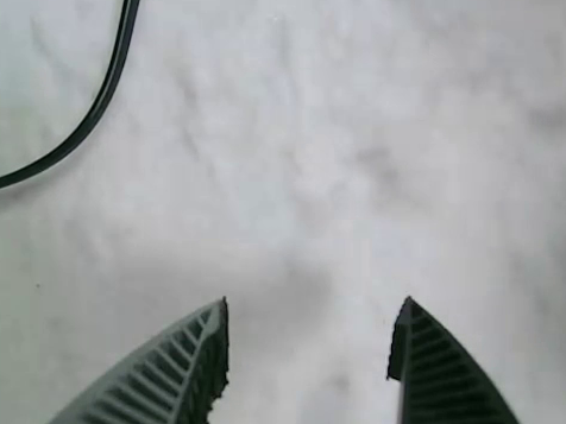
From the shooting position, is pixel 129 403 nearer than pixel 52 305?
Yes

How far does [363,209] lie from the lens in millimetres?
137

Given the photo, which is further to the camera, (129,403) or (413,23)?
(413,23)

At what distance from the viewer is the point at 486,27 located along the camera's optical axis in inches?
5.18

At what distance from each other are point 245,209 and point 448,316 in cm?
5.7

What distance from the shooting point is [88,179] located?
0.143m

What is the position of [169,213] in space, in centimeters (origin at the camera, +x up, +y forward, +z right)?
(0.0, 14.2, -3.0)

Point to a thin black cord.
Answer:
[56,154]

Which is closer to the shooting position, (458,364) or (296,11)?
(458,364)

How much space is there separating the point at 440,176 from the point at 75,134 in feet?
0.309

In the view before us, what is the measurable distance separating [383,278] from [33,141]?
0.100 m

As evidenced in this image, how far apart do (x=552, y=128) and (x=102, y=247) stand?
0.117 m

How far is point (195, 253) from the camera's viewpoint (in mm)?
142

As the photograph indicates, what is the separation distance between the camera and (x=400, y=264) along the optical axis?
0.138 metres

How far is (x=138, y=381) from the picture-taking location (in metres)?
0.096

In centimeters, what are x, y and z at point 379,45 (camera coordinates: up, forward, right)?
(4.0, 13.4, 2.3)

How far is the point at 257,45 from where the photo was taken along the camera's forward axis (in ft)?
0.447

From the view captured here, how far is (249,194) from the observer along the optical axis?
140 mm
